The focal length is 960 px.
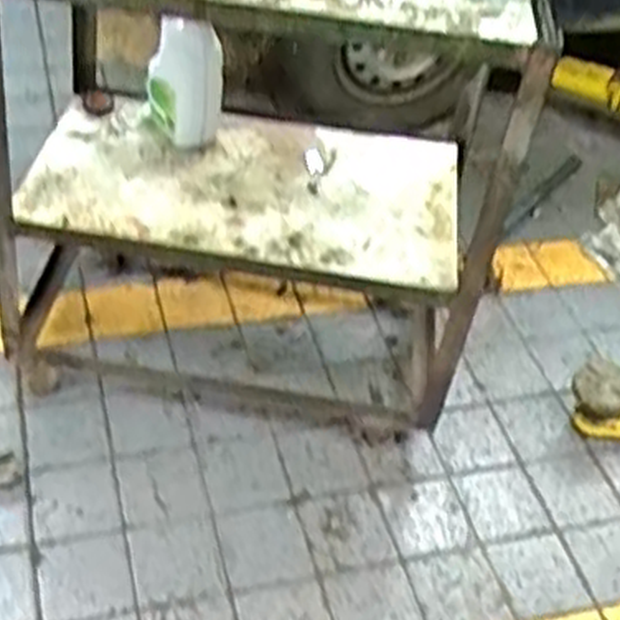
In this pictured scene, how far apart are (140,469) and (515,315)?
36.35 inches

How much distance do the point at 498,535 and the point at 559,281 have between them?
796mm

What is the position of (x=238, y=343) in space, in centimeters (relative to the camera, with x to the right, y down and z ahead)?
(-15.1, 7.1, 200.8)

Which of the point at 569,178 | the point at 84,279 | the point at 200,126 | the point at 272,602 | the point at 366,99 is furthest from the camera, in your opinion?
the point at 569,178

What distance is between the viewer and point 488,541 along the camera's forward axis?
1743 mm

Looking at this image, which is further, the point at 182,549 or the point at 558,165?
the point at 558,165

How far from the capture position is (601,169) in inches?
106.08

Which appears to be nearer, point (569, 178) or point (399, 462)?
point (399, 462)

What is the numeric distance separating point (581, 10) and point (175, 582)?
6.408 feet

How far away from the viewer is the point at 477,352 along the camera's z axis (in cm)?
211.8

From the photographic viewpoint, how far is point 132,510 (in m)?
1.707

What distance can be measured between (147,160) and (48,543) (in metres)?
0.709

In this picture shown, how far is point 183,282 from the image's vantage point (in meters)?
2.054

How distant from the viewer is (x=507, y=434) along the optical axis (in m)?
1.924

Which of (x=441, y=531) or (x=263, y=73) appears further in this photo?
(x=263, y=73)

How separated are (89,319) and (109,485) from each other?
0.412 m

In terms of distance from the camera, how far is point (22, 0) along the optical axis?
92.67 inches

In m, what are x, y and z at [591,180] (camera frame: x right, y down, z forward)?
(0.782, -0.361, 2.670)

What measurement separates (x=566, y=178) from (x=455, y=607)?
1411 mm

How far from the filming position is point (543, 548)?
1749 millimetres

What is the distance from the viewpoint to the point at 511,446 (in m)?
1.901

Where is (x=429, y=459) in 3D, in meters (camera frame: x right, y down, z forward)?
(0.229, 0.286, 1.848)

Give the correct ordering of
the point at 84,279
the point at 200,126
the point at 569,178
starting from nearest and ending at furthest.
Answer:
the point at 200,126, the point at 84,279, the point at 569,178
